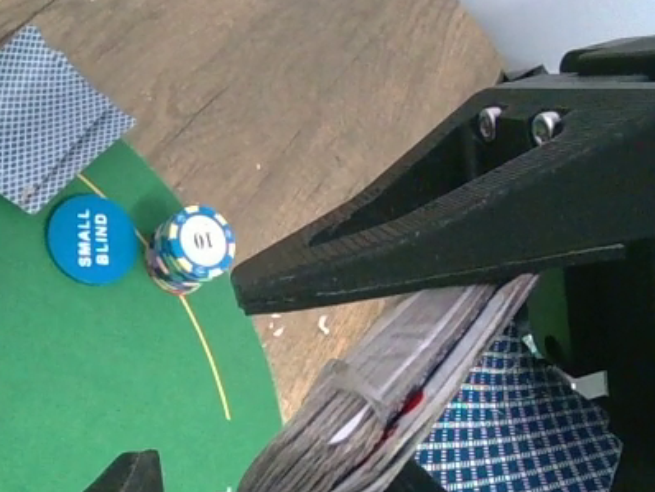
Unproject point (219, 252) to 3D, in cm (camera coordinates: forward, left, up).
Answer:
(34.5, 5.9, -0.4)

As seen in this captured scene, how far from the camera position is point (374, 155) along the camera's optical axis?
1.672 feet

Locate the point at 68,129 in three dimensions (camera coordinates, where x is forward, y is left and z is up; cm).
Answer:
(33.1, 13.8, 6.2)

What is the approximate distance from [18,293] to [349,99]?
30.0cm

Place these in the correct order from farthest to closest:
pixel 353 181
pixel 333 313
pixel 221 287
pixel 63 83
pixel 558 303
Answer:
1. pixel 353 181
2. pixel 333 313
3. pixel 221 287
4. pixel 63 83
5. pixel 558 303

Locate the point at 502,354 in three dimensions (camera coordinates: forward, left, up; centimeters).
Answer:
(12.6, -3.3, -2.1)

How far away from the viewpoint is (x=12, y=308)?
0.964 feet

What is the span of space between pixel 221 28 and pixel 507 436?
383 millimetres

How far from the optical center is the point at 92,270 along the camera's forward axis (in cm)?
32.4

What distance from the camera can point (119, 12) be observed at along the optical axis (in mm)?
385

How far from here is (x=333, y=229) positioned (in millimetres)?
127

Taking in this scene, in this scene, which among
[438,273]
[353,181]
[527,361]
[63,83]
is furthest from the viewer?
[353,181]

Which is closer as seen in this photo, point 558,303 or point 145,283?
point 558,303

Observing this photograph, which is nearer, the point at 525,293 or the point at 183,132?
the point at 525,293

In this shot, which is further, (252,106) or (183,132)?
(252,106)

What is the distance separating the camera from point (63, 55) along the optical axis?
1.138ft

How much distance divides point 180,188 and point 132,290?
7.3cm

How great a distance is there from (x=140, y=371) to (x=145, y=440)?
0.04 metres

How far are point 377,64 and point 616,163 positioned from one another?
1.524 ft

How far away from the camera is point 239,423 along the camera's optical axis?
1.187 feet

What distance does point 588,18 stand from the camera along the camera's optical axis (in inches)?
26.59

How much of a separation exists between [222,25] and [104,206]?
17.3cm

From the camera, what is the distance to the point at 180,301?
35.7 cm
